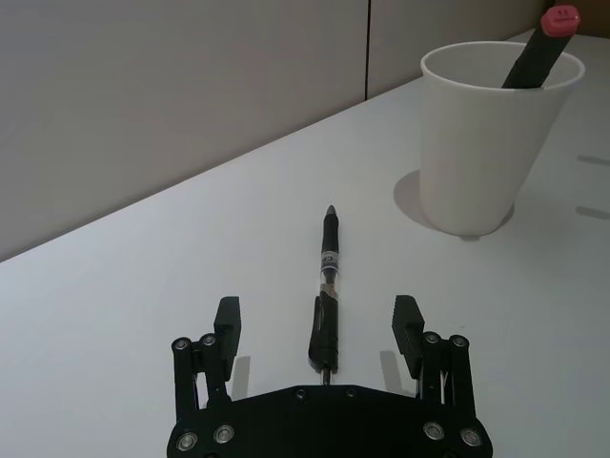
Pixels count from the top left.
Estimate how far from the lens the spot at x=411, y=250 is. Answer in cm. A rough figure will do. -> 27 cm.
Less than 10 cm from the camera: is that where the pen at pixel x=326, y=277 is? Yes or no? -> No.
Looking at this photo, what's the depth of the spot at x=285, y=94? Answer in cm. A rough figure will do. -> 40 cm.
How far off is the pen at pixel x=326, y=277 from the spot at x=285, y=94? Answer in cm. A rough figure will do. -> 24 cm.
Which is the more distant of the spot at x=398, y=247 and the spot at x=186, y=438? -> The spot at x=398, y=247.
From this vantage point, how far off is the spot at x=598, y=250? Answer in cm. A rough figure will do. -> 26 cm.
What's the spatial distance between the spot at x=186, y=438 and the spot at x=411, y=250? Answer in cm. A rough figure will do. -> 20 cm.
